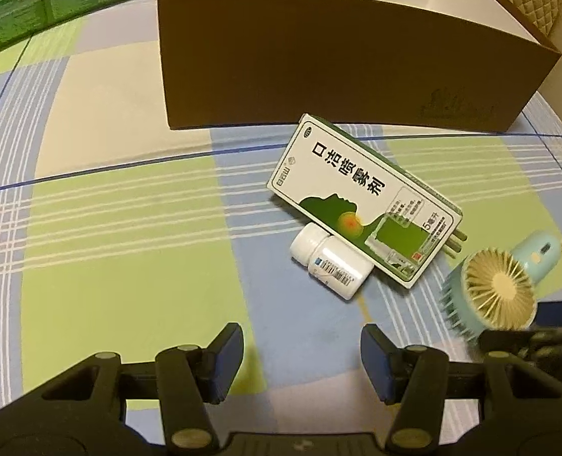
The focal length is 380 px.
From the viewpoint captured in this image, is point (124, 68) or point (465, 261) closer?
point (465, 261)

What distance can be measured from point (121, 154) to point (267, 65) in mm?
128

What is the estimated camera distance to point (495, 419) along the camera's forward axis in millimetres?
57

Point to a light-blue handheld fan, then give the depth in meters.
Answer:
(496, 290), 0.205 meters

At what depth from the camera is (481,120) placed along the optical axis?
0.324 m

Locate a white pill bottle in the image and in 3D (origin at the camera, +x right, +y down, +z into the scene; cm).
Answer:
[332,262], at (2.9, 2.0, 21.4)

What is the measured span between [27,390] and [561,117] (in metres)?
1.155

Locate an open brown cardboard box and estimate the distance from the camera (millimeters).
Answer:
[337,66], 256 millimeters

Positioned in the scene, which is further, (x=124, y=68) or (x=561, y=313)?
(x=124, y=68)

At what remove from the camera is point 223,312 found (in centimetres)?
21.6

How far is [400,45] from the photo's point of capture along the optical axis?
242 millimetres

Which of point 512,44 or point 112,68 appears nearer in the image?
point 512,44

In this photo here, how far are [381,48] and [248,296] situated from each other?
0.196m

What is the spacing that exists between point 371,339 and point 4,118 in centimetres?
36.2

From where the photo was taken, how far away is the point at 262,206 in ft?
0.851

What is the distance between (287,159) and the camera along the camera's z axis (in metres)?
0.237

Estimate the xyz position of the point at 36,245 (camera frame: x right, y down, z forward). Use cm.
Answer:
(-16.9, 1.1, 22.0)

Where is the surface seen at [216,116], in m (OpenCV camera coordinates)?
(-0.051, -0.087, 0.282)

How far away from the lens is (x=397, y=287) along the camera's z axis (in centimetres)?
23.8

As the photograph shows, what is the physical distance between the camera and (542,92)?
812mm

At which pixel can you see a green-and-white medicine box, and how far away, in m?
(365, 197), 0.219 m
